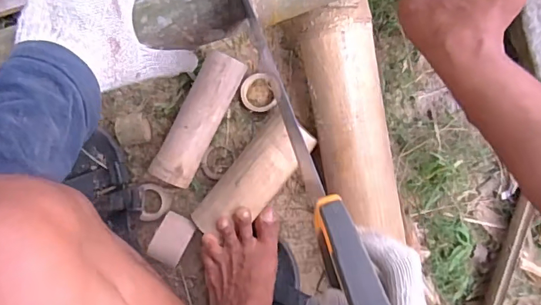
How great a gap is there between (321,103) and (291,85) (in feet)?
0.291

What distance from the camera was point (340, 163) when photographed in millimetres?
565

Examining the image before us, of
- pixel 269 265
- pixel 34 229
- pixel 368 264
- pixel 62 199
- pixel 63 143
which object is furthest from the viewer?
pixel 269 265

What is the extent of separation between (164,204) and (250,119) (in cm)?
16.8

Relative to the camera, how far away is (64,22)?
1.342 ft

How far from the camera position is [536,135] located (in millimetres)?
460

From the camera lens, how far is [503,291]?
0.651m

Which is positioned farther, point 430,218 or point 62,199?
point 430,218

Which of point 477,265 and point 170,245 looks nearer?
point 170,245

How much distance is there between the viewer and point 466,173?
677 mm

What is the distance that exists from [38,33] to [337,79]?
0.316m

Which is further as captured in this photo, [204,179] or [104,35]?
[204,179]

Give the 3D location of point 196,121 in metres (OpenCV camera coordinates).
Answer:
(-0.097, -0.040, 0.610)

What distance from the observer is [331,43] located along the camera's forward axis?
1.787ft

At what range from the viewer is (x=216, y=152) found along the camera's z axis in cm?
64.9

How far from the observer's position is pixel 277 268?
2.066ft

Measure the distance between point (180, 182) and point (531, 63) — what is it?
1.621 feet

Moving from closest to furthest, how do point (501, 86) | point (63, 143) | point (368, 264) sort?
point (368, 264), point (63, 143), point (501, 86)

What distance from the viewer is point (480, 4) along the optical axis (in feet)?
1.634

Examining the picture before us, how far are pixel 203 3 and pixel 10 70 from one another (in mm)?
180

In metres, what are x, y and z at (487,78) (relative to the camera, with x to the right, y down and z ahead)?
(0.227, -0.078, 0.489)

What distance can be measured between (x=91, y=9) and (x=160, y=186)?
0.949 ft

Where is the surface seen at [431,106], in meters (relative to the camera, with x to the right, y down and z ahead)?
(0.235, -0.066, 0.682)
